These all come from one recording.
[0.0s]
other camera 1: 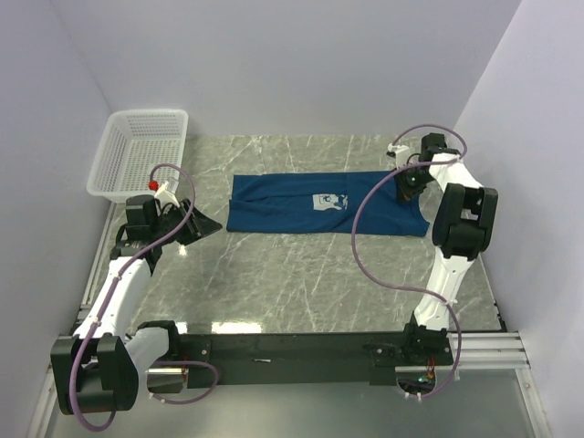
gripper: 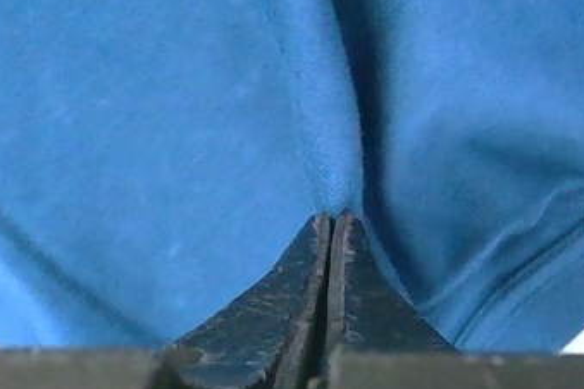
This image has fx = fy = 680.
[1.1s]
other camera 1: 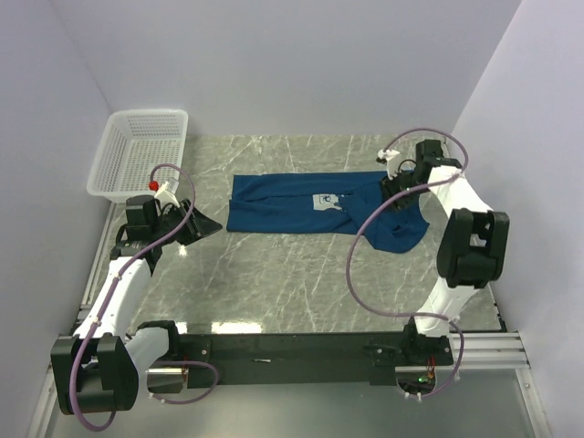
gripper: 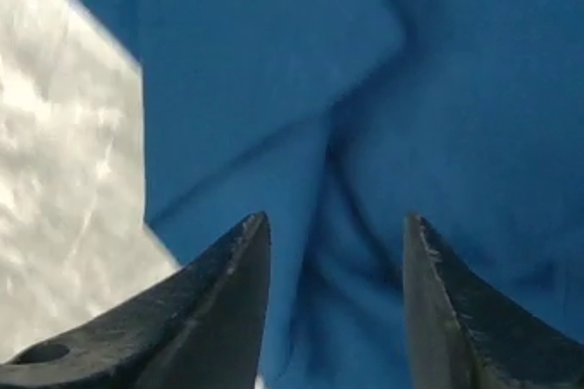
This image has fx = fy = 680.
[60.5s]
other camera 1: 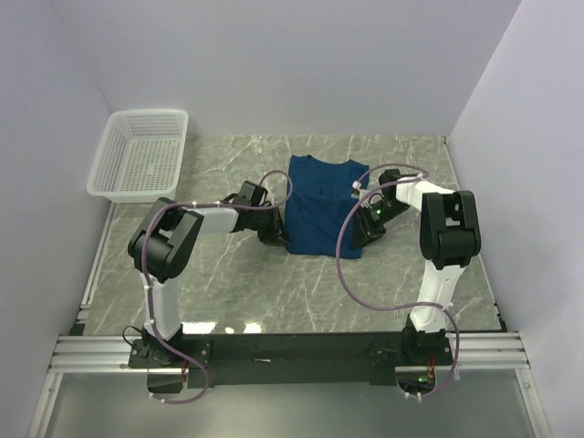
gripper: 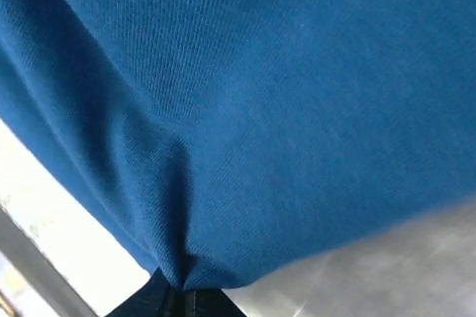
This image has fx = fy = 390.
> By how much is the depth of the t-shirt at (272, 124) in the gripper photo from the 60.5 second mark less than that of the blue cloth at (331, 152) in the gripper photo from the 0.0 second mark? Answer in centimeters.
4.9 cm
